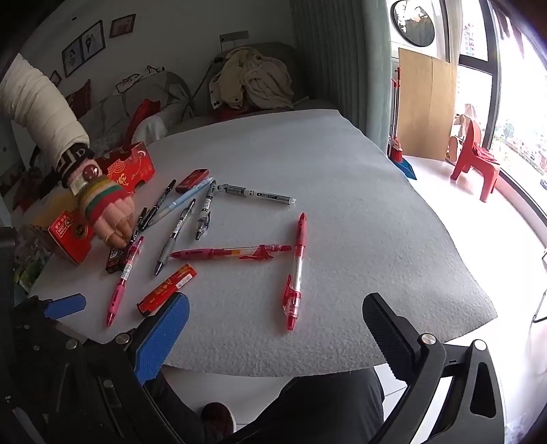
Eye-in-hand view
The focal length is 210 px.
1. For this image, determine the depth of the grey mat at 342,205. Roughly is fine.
27 cm
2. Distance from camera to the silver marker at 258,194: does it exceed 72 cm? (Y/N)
N
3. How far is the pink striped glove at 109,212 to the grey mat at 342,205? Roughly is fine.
31 cm
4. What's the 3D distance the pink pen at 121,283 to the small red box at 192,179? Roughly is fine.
22 cm
